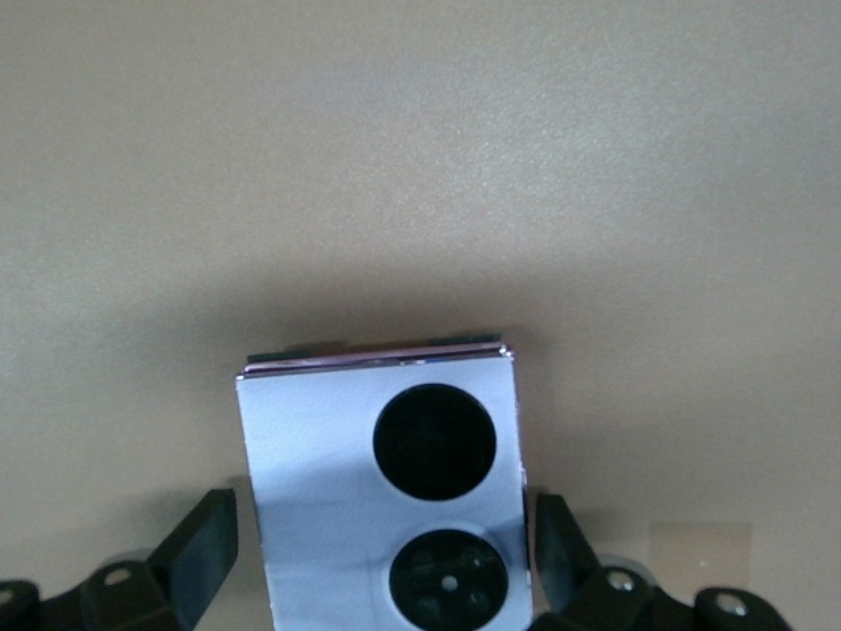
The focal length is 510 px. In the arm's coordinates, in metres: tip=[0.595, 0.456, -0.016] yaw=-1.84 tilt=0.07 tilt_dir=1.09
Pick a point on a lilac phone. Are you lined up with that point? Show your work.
Lilac phone: pixel (389, 494)
Going straight down, the gripper lands at: (390, 502)
Offset right in the image ≈ 0.003 m
Offset up in the image ≈ 0.014 m
Image right, in the arm's axes = (cos(yaw), sin(yaw)) = (cos(-1.84), sin(-1.84)) = (-0.266, -0.964)
Image up, in the arm's axes = (-sin(yaw), cos(yaw)) = (0.964, -0.266)
Move = offset right · image right + offset up · image up = 0.003 · (-0.266, -0.964) + 0.014 · (0.964, -0.266) = (0.013, -0.007) m
New position = tip + move = (0.595, 0.456) + (0.013, -0.007) = (0.608, 0.449) m
Distance to move = √(0.013² + (-0.007)²) = 0.015 m
Lined up (within 0.02 m)? 0.015 < 0.02, so yes
